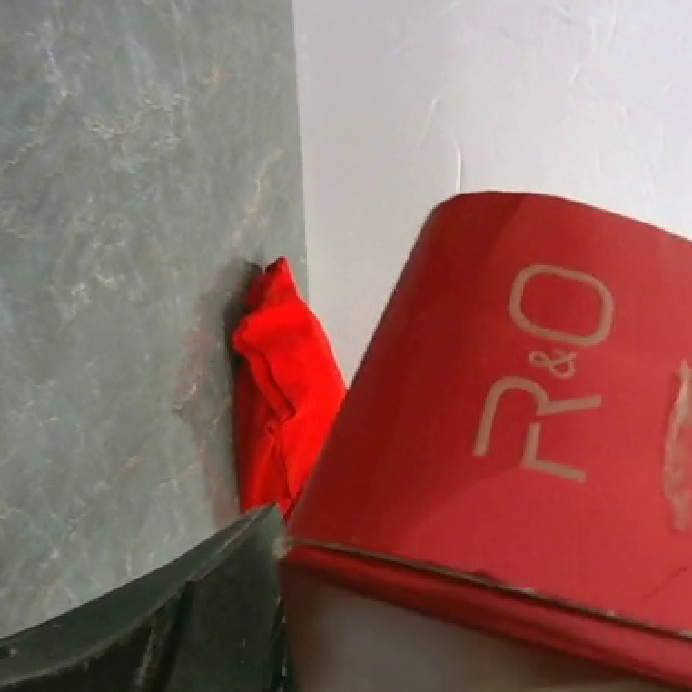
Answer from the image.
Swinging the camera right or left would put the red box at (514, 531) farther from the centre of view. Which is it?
left
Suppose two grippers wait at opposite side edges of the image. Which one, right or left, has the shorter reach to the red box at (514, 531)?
right
